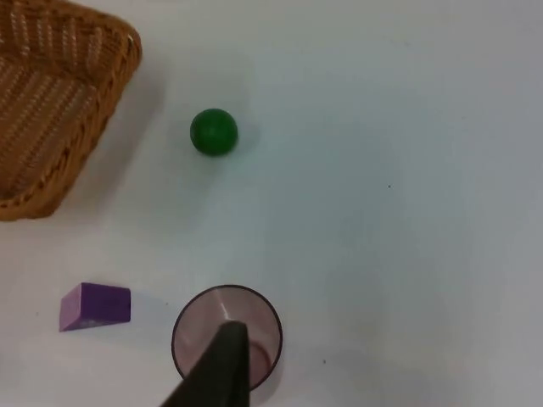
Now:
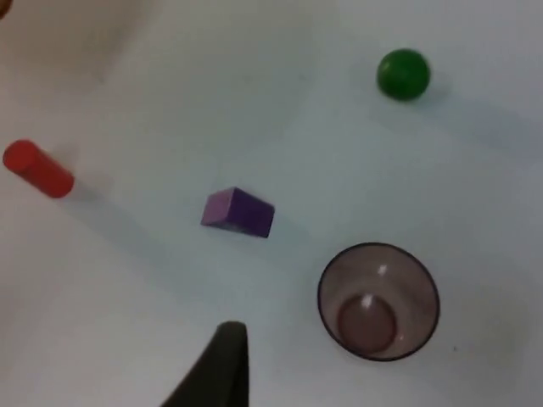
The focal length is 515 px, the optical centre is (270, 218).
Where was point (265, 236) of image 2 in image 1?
[128, 319]
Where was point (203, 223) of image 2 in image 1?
[61, 329]
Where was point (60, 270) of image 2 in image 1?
out of view
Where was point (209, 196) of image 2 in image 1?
[62, 300]
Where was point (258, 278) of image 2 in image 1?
[131, 362]
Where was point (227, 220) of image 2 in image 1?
[82, 318]
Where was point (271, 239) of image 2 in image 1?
[133, 320]
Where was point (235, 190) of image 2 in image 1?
[82, 285]
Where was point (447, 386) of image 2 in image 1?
[331, 396]
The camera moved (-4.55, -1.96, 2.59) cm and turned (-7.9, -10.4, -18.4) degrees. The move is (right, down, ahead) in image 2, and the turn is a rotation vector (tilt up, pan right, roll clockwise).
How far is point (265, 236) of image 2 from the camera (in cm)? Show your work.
Match in image 1: (128, 319)
Lens distortion: small
Without the rotation = (128, 319) rotated by (7.9, 10.4, 18.4) degrees = (212, 213)
Parallax in x = 212 - 265 = -53 px
Pixels from centre = 212 - 270 = -58 px
Depth = (focal length × move right - pixels from centre × move ahead) / parallax = (515 × (-4.55) - (-58) × 2.59) / (-53) = (-2343.25 - (-150.22)) / (-53) = -2193.03 / (-53) = 41.4 cm
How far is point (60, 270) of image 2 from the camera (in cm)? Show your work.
Match in image 1: out of view, so can't triangulate
Depth by eye ≈ 43.1 cm
